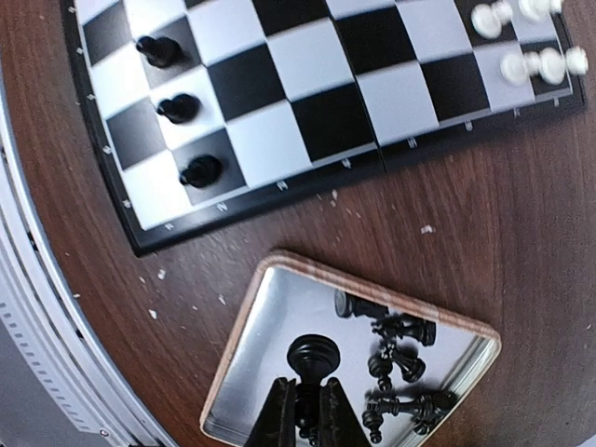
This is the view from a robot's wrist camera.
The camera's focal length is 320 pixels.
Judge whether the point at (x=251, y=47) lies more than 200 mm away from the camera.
No.
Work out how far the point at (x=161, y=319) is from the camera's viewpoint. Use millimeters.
190 mm.
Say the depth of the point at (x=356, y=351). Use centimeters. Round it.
19 cm.
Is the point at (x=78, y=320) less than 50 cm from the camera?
Yes.
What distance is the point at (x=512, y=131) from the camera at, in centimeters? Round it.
13 cm.
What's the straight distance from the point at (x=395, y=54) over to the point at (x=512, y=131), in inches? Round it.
3 in.
